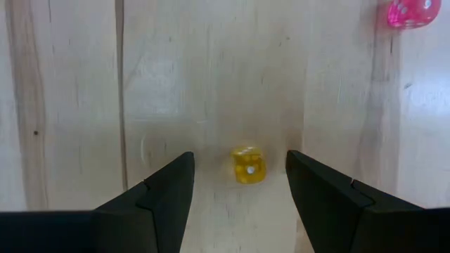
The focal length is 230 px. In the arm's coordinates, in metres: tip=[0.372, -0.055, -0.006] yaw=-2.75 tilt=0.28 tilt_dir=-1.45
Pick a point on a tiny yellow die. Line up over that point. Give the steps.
Tiny yellow die: pixel (247, 165)
Spot straight below the gripper: (245, 163)
Gap right in the picture ≈ 0.001 m
Gap up in the picture ≈ -0.001 m
Picture right, in the arm's axes = (cos(yaw), sin(yaw)) = (cos(-2.75), sin(-2.75)) = (-0.924, -0.382)
Picture up, in the arm's axes = (-sin(yaw), cos(yaw)) = (0.382, -0.924)
Move = gap right × picture right + gap up × picture up = 0.001 × (-0.924, -0.382) + (-0.001) × (0.382, -0.924) = (-0.001, 0.001) m
New position = tip + move = (0.372, -0.055) + (-0.001, 0.001) = (0.371, -0.054) m
Distance to move = √((-0.001)² + 0.001²) = 0.001 m
Already lined up (within 0.02 m)? 0.001 < 0.02, so yes
